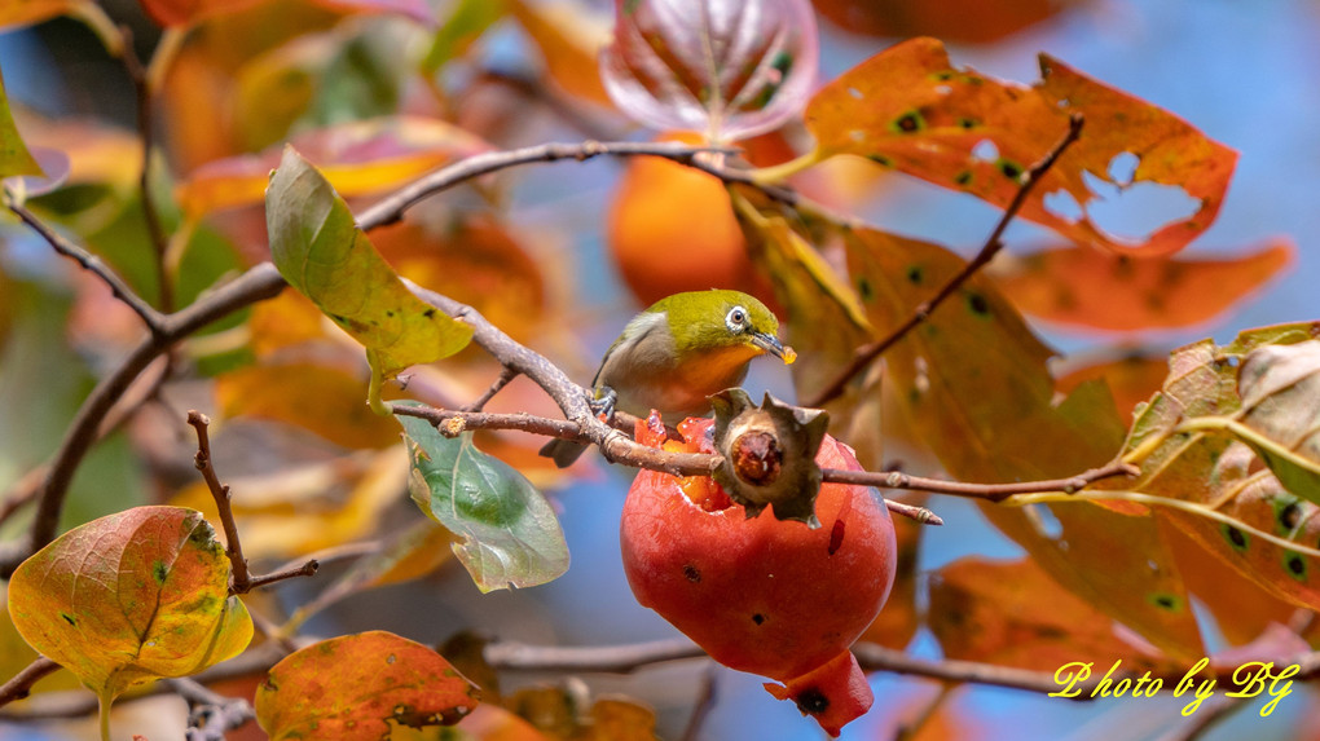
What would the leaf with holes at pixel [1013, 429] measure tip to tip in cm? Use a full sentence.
Measured end to end, the leaf with holes at pixel [1013, 429] is approximately 17.0 cm.
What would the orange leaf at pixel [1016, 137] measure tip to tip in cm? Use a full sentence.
Measured end to end, the orange leaf at pixel [1016, 137] is approximately 12.8 cm.
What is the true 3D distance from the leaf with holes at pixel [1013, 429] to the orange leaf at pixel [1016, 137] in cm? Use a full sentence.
A string stretched from the leaf with holes at pixel [1013, 429] to the orange leaf at pixel [1016, 137] would measure 9.1 cm.
